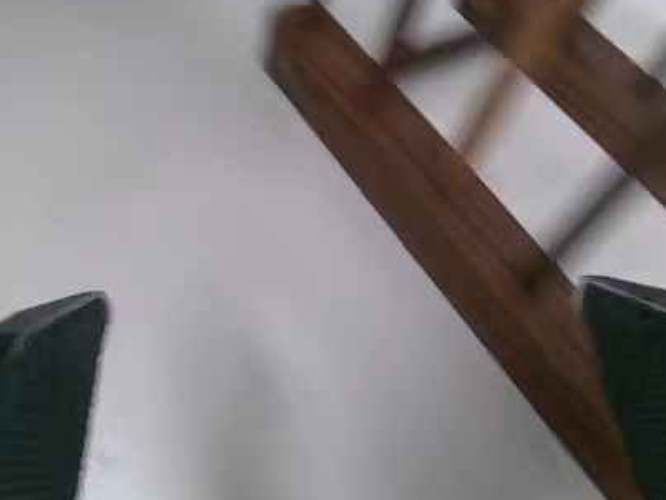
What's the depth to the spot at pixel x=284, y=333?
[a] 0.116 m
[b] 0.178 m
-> [b] 0.178 m
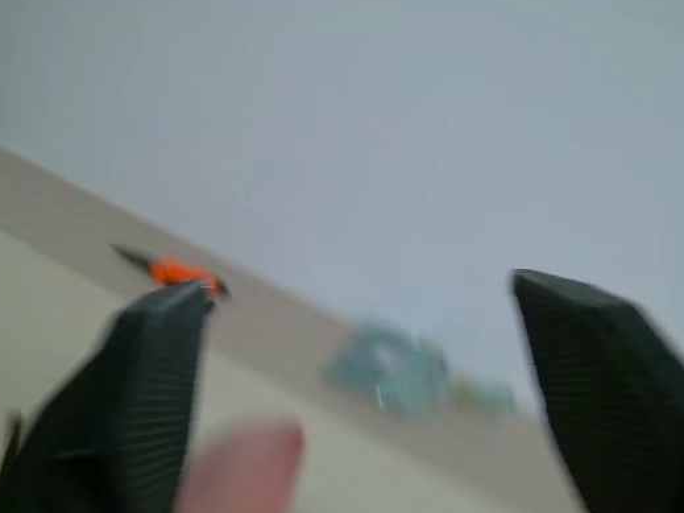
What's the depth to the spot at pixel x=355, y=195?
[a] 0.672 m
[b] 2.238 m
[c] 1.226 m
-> [a] 0.672 m
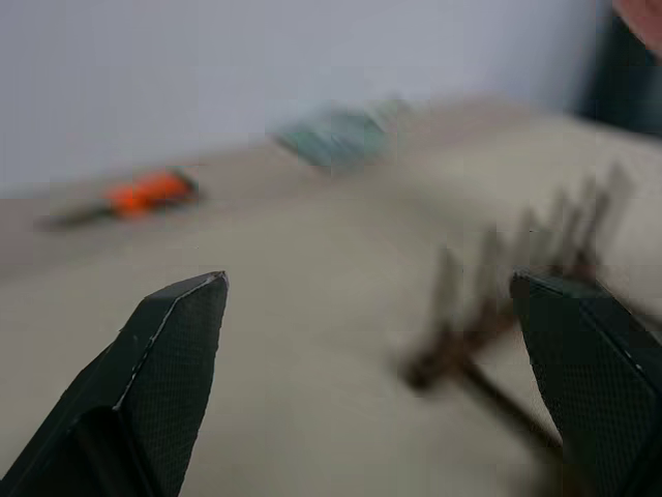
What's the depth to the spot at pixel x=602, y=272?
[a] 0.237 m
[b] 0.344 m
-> [b] 0.344 m
